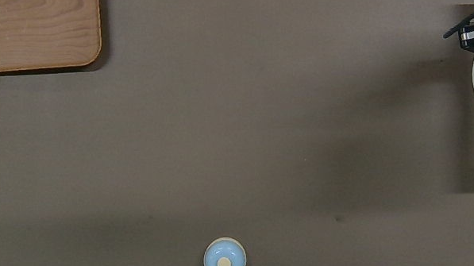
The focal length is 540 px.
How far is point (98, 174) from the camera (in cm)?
84.4
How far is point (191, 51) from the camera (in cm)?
86.0
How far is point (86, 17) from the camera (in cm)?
85.1
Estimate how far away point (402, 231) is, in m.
0.84
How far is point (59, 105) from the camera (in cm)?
85.0
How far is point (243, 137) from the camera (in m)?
0.85
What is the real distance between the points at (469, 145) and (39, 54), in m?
0.69
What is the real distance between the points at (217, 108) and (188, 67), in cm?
8.0
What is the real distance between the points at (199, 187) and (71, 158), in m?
0.20
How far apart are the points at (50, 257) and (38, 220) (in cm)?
5.9
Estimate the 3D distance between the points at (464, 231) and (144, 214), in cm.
49.3
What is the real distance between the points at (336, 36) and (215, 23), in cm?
19.3
